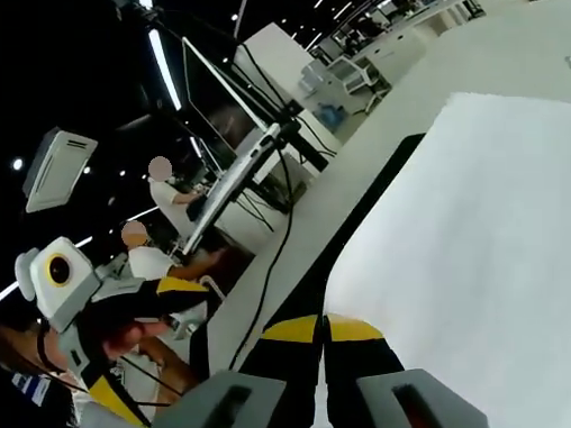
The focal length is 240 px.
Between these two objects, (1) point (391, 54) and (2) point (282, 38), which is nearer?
(1) point (391, 54)

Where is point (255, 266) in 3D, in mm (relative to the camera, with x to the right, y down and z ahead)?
(-54, 94, 415)

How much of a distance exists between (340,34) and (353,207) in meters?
5.186

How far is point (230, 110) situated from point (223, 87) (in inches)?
2.61

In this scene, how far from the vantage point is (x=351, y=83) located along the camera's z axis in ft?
9.029

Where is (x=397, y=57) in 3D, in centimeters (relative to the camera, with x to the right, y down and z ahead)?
(111.2, -166.1, 189.4)

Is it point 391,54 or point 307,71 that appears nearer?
point 391,54

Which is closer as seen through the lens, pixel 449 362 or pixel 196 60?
pixel 449 362

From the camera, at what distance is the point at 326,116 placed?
11.881ft

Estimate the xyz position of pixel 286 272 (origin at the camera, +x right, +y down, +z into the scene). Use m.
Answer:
(0.000, 0.078, 0.311)

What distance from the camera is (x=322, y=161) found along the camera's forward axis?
1.879 feet

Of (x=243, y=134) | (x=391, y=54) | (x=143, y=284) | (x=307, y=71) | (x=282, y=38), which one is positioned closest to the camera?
(x=143, y=284)

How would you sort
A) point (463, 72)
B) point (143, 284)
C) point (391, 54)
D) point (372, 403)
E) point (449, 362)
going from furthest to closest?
point (391, 54) > point (463, 72) > point (143, 284) > point (449, 362) > point (372, 403)

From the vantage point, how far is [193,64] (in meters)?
0.363

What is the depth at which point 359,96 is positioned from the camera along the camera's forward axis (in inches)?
113.51

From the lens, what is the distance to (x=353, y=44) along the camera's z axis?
3.697 m

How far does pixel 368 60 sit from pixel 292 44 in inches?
83.80

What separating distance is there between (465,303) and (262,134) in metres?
0.366

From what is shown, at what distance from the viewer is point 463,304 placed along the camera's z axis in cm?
10.7

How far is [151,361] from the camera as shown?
24.95 inches

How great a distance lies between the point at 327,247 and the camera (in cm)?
27.0

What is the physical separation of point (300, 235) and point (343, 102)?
3482 millimetres

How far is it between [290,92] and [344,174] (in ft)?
13.252
